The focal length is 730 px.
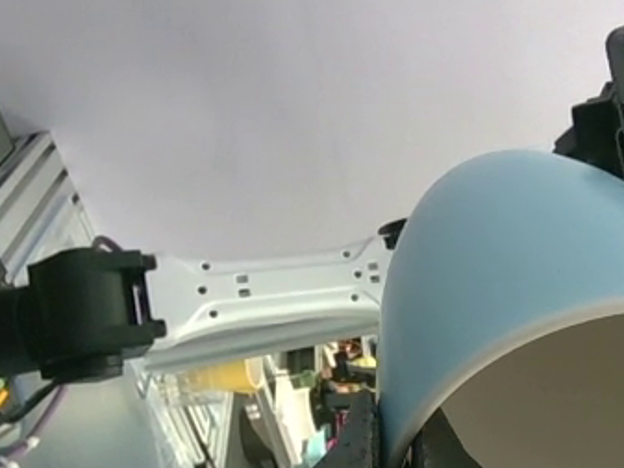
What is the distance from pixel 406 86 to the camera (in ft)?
2.50

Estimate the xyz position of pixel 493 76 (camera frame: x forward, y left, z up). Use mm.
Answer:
(756, -189, 163)

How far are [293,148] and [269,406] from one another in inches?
29.39

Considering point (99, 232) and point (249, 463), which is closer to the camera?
point (99, 232)

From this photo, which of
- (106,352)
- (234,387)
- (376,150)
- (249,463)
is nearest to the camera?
(106,352)

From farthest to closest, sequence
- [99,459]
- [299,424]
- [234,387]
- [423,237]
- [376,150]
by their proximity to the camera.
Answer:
[299,424], [234,387], [376,150], [99,459], [423,237]

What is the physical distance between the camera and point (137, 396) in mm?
872

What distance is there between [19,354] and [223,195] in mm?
348

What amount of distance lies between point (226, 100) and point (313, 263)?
0.28 meters

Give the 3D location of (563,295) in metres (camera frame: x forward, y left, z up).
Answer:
(0.102, -0.036, -0.009)

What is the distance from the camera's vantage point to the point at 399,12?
730 mm

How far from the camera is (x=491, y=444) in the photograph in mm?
167

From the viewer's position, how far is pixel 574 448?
0.16 m

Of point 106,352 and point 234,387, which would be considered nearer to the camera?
point 106,352

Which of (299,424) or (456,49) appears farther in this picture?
(299,424)

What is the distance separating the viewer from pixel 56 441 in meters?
0.66

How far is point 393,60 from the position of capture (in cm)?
75.0

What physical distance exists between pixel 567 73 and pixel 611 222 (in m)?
0.69

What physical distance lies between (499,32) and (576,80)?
0.10m

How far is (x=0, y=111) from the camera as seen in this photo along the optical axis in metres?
0.78

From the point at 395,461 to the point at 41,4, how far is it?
0.73m

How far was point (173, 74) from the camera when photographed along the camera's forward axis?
30.01 inches

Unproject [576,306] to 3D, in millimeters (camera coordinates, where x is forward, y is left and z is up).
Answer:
(98, -37, -10)
